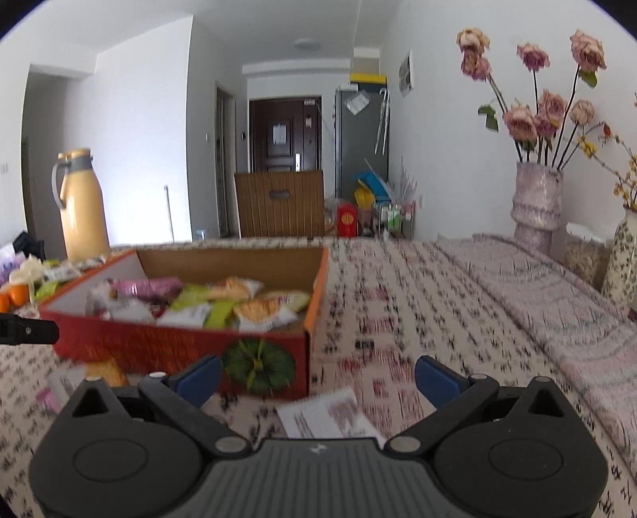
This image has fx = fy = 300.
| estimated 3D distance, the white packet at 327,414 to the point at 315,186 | 116 cm. |
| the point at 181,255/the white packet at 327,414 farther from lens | The point at 181,255. |
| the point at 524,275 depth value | 46 cm. |
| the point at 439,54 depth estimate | 115 cm. |
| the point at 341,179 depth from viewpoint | 291 cm. |
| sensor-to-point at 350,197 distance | 295 cm. |
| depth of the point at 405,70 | 178 cm. |
